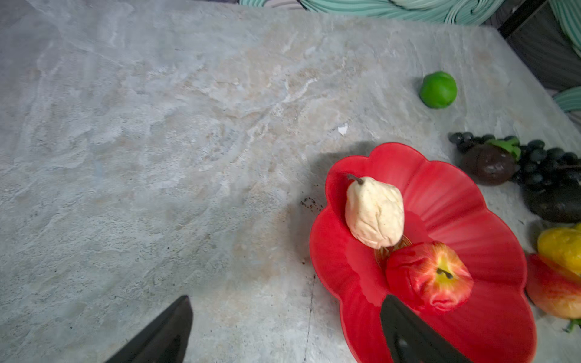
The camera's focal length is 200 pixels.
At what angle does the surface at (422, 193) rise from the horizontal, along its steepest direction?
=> Approximately 43 degrees.
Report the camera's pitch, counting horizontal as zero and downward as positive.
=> Approximately 62 degrees.
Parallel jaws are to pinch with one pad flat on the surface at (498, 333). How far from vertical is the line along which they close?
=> Approximately 44 degrees.
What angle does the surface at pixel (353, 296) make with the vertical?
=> Approximately 44 degrees.
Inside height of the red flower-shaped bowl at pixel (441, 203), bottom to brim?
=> Approximately 0.049m.
